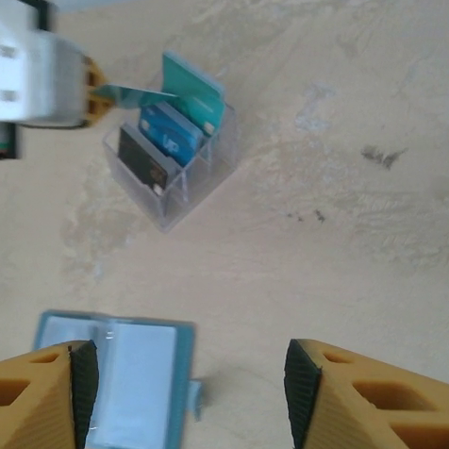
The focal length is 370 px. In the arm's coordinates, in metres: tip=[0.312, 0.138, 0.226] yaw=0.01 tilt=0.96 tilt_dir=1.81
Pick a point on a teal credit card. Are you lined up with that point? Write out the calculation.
Teal credit card: pixel (200, 93)
Going straight down, the gripper lands at: (280, 388)
Offset right in the image ≈ -0.036 m
Offset up in the image ≈ 0.232 m
Image right, in the arm's axes = (cos(yaw), sin(yaw)) = (cos(0.01), sin(0.01)) = (1.000, 0.010)
Image up, in the arm's axes = (-sin(yaw), cos(yaw)) = (-0.010, 1.000)
Move = offset right × image right + offset up × image up = -0.036 × (1.000, 0.010) + 0.232 × (-0.010, 1.000) = (-0.038, 0.232) m
New position = tip + move = (0.312, 0.138) + (-0.038, 0.232) = (0.274, 0.370) m
Distance to move = √((-0.038)² + 0.232²) = 0.235 m
Lined up (within 0.02 m)? 0.235 ≥ 0.02, so no
